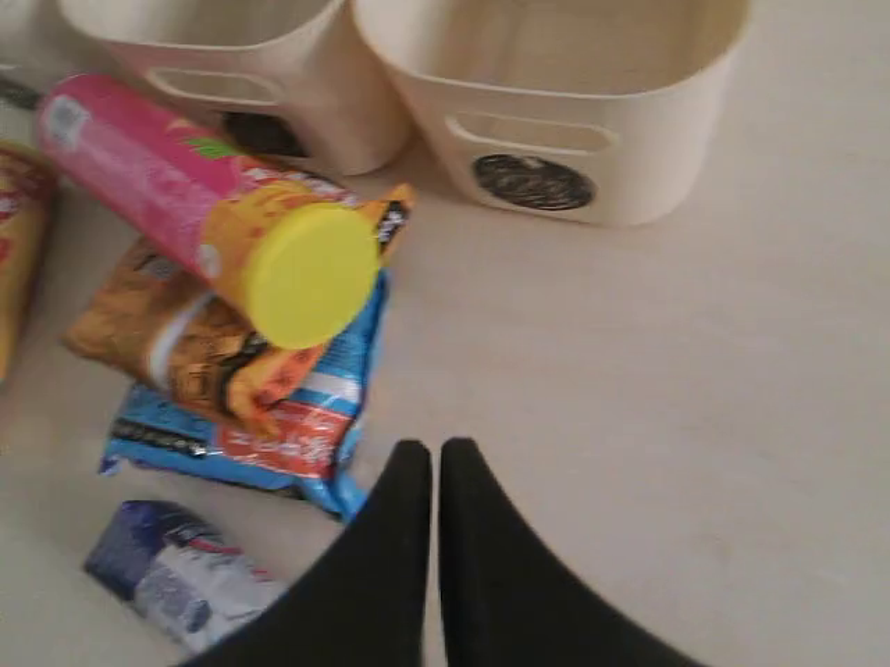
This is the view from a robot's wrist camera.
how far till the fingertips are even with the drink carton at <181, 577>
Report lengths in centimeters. 17.9 cm
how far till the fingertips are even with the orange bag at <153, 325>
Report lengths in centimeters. 22.6 cm
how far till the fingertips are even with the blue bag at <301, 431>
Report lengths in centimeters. 21.1 cm
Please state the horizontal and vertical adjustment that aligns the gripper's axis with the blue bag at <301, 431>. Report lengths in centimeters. left: 7.0 cm, down: 11.5 cm
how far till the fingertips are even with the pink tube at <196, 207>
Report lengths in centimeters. 20.2 cm
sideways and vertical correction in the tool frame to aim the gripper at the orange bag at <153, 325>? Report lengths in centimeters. left: 14.4 cm, down: 6.1 cm
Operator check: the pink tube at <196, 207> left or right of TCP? left
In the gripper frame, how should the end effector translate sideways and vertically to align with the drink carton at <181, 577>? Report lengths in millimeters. left: 129 mm, down: 179 mm
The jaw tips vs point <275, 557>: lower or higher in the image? higher
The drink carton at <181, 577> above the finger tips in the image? no
